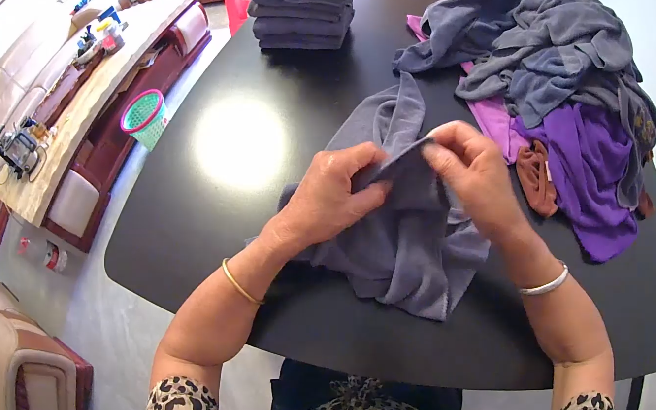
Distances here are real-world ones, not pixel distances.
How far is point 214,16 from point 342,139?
8.209ft

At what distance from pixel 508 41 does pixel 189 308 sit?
62.9cm

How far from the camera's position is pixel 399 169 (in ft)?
0.960

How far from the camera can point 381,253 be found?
0.297 m

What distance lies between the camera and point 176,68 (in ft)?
5.339

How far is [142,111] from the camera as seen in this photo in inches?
51.56

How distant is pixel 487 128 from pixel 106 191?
1.670 m

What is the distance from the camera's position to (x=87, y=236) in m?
1.182

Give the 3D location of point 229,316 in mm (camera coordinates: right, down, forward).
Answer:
(-98, 110, 274)

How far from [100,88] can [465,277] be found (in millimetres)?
1679

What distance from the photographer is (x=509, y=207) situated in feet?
0.727

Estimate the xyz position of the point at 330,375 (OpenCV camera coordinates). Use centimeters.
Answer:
(0.0, 29.2, 45.9)

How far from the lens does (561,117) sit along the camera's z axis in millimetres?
324

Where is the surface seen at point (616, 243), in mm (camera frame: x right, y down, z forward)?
(423, 62, 289)

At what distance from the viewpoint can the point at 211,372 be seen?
27.7cm

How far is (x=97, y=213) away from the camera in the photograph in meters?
1.247

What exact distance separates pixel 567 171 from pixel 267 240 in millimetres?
403
